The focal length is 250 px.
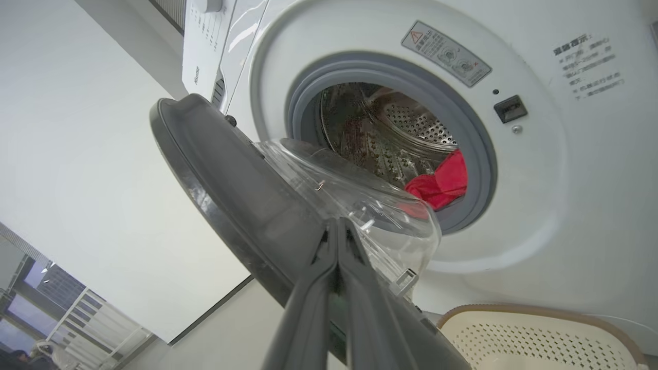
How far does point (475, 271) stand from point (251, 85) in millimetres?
497

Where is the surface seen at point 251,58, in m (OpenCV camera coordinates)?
(-0.111, -0.212, 0.359)

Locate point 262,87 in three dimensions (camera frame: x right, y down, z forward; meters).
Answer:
(-0.109, -0.197, 0.416)

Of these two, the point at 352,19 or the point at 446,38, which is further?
the point at 352,19

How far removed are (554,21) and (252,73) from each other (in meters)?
0.36

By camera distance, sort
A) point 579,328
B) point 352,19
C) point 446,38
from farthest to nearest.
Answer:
point 579,328
point 352,19
point 446,38

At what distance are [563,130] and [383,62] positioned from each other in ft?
0.61

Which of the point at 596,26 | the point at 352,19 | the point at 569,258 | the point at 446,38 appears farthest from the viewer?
the point at 569,258

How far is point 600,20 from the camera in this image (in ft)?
0.49

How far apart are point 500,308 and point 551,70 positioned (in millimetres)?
415

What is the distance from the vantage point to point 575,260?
0.31 meters

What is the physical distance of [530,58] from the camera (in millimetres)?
201

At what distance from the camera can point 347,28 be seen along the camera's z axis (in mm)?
270

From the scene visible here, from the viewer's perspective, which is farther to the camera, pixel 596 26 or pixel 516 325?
pixel 516 325

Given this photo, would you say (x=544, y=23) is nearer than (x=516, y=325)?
Yes

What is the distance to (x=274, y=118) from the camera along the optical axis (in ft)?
1.51

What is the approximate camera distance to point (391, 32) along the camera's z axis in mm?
250

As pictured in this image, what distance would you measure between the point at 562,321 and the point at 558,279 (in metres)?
0.10

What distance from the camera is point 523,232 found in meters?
0.34

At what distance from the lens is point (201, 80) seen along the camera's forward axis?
488mm

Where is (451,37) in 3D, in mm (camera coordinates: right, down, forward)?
(112, -154, 224)

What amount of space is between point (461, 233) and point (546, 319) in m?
0.20

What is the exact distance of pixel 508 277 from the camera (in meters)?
0.41
